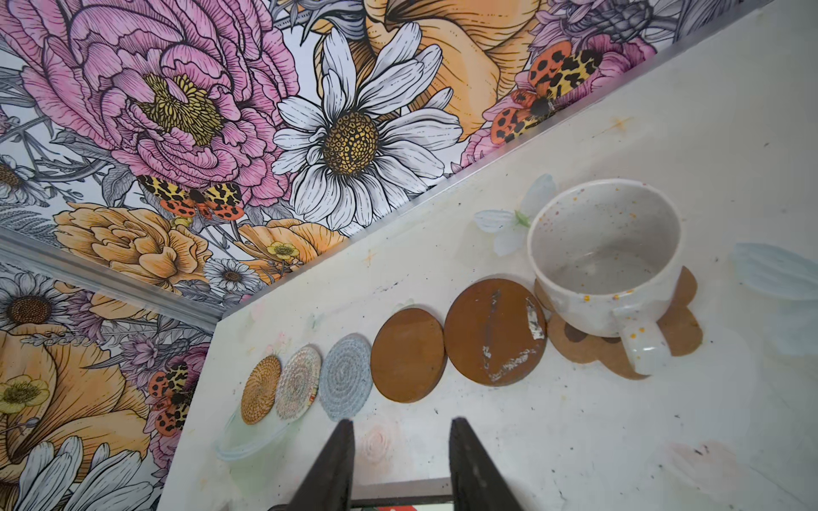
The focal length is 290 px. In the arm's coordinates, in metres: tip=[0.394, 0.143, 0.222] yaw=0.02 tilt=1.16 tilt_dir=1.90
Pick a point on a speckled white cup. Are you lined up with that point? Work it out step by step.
Speckled white cup: pixel (606, 265)
Spot straight below the gripper: (546, 458)
Offset right in the picture: about 0.094 m
Offset up in the picture: about 0.138 m
Picture right, in the arm's axes = (cos(yaw), sin(yaw)) = (cos(0.02), sin(0.02)) = (1.000, 0.020)
Picture up, in the arm's axes = (-sin(yaw), cos(yaw)) = (-0.020, 1.000)
Move = offset right * picture right + offset up * picture up = 0.094 * (1.000, 0.020) + 0.138 * (-0.020, 1.000) = (0.091, 0.140) m
Target = tip + move = (0.394, 0.143) + (0.091, 0.140) = (0.485, 0.283) m
Distance to move = sqrt(0.091^2 + 0.140^2) = 0.167 m
Lined up (within 0.02 m)? 0.167 >= 0.02, so no
